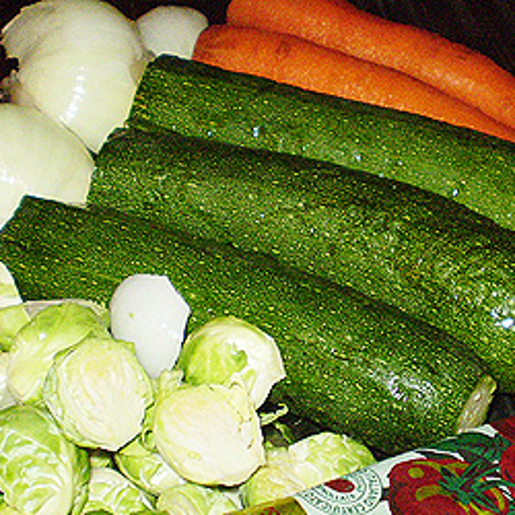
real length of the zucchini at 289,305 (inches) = 6
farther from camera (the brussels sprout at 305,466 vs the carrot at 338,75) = carrot
